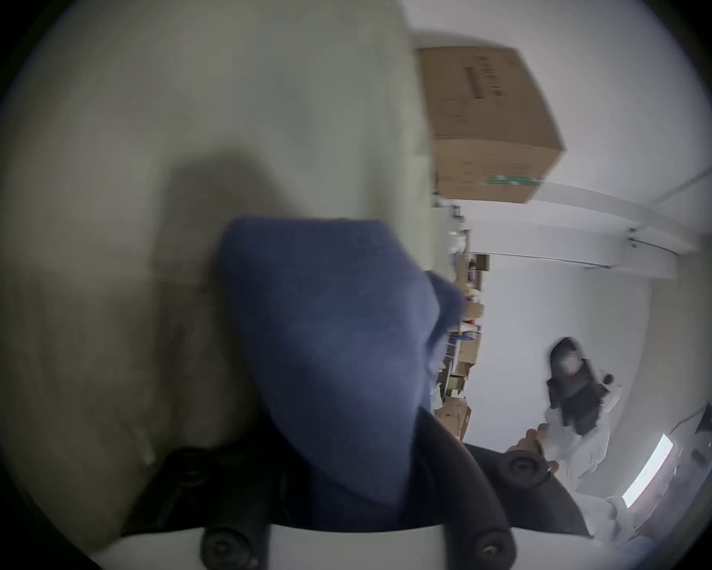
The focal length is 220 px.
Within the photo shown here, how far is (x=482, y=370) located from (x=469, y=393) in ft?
1.27

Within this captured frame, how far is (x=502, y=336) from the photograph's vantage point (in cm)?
247.3

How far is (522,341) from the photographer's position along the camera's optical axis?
7.708ft

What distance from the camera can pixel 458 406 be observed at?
8.039 feet

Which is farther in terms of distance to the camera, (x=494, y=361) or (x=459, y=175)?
(x=494, y=361)

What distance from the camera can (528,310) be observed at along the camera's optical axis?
2.34m

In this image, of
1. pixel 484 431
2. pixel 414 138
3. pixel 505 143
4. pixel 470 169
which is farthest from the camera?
pixel 484 431

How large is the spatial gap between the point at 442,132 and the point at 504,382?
10.213 ft

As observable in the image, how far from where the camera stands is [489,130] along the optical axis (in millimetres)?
516

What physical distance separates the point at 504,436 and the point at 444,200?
3.53m

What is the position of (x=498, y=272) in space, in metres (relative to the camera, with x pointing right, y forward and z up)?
(1.862, 2.531, 0.163)

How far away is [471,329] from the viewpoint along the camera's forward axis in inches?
99.32

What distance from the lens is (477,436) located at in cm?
246.0

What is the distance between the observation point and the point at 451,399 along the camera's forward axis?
2643mm

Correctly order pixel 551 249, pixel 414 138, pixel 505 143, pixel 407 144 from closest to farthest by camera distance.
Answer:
pixel 407 144 → pixel 414 138 → pixel 505 143 → pixel 551 249

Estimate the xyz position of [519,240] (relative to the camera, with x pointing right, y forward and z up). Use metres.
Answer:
(2.146, 2.376, 0.579)

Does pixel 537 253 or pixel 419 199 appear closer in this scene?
pixel 419 199

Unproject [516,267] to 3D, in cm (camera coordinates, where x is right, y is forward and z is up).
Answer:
(210.7, 242.6, 21.8)

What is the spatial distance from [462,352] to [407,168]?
9.467 feet

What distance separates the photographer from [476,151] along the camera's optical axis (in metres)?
0.59

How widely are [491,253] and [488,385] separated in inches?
70.56

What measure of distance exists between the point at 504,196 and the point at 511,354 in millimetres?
2442

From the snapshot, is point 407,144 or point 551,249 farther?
point 551,249
